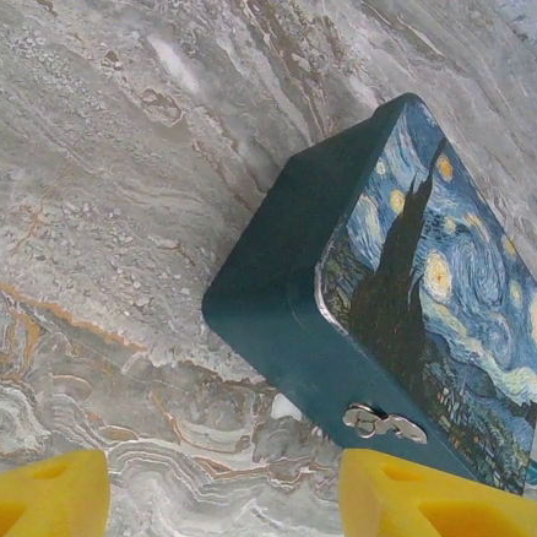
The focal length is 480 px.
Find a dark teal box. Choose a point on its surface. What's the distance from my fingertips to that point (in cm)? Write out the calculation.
Where the fingertips would meet: at (223, 476), depth ≈ 9.3 cm
Dark teal box: at (375, 288), depth ≈ 18.4 cm
Forward = object depth - fingertip depth = 18.4 - 9.3 = 9.1 cm
Right of the fingertips ≈ 6.0 cm
Down from the fingertips ≈ -3.7 cm
Total distance = sqrt(forward^2 + right^2 + down^2) = sqrt(9.1^2 + 6.0^2 + (-3.7)^2) = 11.5 cm
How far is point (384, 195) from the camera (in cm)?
19.5
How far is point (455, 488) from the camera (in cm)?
7.2
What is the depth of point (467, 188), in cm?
23.8
